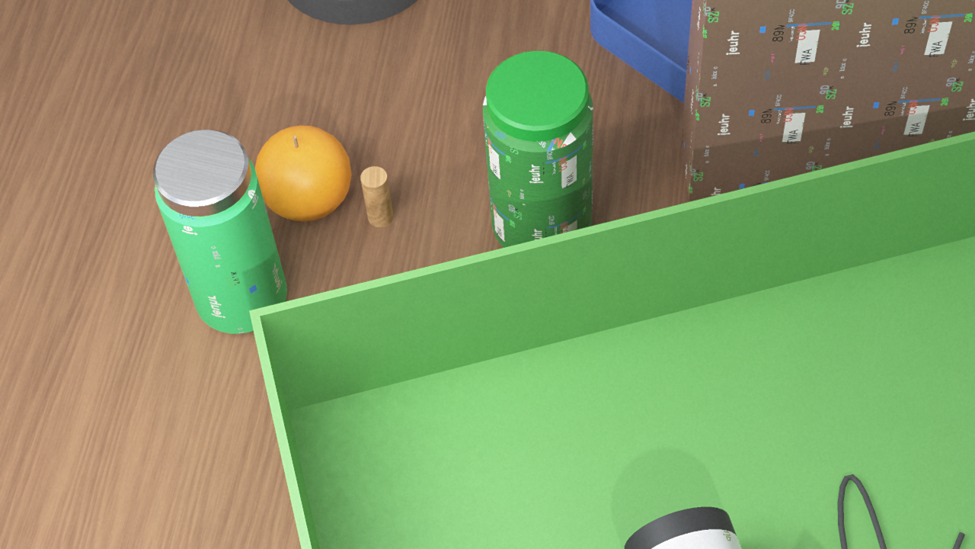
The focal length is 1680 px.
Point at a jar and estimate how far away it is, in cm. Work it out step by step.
Location: (218, 228)
Endpoints: (172, 244), (268, 218)
Apparent span = √((268 - 172)² + (244 - 218)²) = 99 px
True span ≈ 6.1 cm
Distance from the camera = focal length × true span / apparent span = 1680 × 6.1 / 99 = 103.5 cm
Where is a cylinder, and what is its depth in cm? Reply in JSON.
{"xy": [377, 196], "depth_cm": 114.3}
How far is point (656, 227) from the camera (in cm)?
103.0
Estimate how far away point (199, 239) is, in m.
1.032
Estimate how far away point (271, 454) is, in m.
1.080
